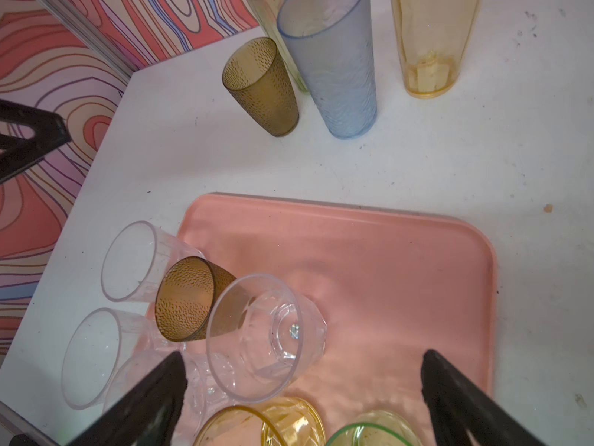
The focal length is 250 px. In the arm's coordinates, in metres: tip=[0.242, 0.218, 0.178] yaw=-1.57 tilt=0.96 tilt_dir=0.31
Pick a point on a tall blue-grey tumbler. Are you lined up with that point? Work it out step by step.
Tall blue-grey tumbler: pixel (331, 54)
Where the gripper would land if lowered vertically: (366, 352)
Offset right in the image: about 0.015 m (as if seen from straight overhead; perspective puts the point's pixel left of the landing spot)
Offset up in the image: about 0.218 m
Image right, in the arm's axes = (cos(yaw), sin(yaw)) = (cos(-1.57), sin(-1.57)) = (0.001, -1.000)
Image up, in the arm's axes = (-sin(yaw), cos(yaw)) = (1.000, 0.001)
Move = offset right * image right + offset up * image up = 0.015 * (0.001, -1.000) + 0.218 * (1.000, 0.001) = (0.218, -0.015) m
New position = tip + move = (0.242, 0.218) + (0.218, -0.015) = (0.460, 0.203) m
Distance to move = sqrt(0.218^2 + (-0.015)^2) = 0.219 m
Lined up (within 0.02 m)? 0.219 >= 0.02, so no
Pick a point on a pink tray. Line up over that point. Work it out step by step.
Pink tray: pixel (396, 276)
Where the gripper would land if lowered vertically: (366, 352)
Offset right in the image: about 0.036 m
Offset up in the image: about 0.062 m
Image right, in the arm's axes = (cos(yaw), sin(yaw)) = (cos(-1.57), sin(-1.57)) = (0.001, -1.000)
Image up, in the arm's axes = (-sin(yaw), cos(yaw)) = (1.000, 0.001)
Move = offset right * image right + offset up * image up = 0.036 * (0.001, -1.000) + 0.062 * (1.000, 0.001) = (0.062, -0.036) m
New position = tip + move = (0.242, 0.218) + (0.062, -0.036) = (0.304, 0.182) m
Distance to move = sqrt(0.062^2 + (-0.036)^2) = 0.072 m
Lined up already (within 0.02 m)? 0.072 >= 0.02, so no
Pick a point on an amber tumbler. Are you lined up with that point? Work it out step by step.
Amber tumbler: pixel (195, 281)
Where the gripper would land if lowered vertically: (366, 352)
Offset right in the image: about -0.141 m
Offset up in the image: about 0.058 m
Image right, in the arm's axes = (cos(yaw), sin(yaw)) = (cos(-1.57), sin(-1.57)) = (0.001, -1.000)
Image up, in the arm's axes = (-sin(yaw), cos(yaw)) = (1.000, 0.001)
Move = offset right * image right + offset up * image up = -0.141 * (0.001, -1.000) + 0.058 * (1.000, 0.001) = (0.058, 0.141) m
New position = tip + move = (0.242, 0.218) + (0.058, 0.141) = (0.300, 0.359) m
Distance to move = sqrt(0.058^2 + 0.141^2) = 0.152 m
Lined up (within 0.02 m)? 0.152 >= 0.02, so no
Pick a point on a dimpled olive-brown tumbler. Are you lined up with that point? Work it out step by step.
Dimpled olive-brown tumbler: pixel (262, 103)
Where the gripper would land if lowered vertically: (366, 352)
Offset right in the image: about -0.083 m
Offset up in the image: about 0.256 m
Image right, in the arm's axes = (cos(yaw), sin(yaw)) = (cos(-1.57), sin(-1.57)) = (0.001, -1.000)
Image up, in the arm's axes = (-sin(yaw), cos(yaw)) = (1.000, 0.001)
Move = offset right * image right + offset up * image up = -0.083 * (0.001, -1.000) + 0.256 * (1.000, 0.001) = (0.256, 0.083) m
New position = tip + move = (0.242, 0.218) + (0.256, 0.083) = (0.498, 0.301) m
Distance to move = sqrt(0.256^2 + 0.083^2) = 0.269 m
Lined up (within 0.02 m)? 0.269 >= 0.02, so no
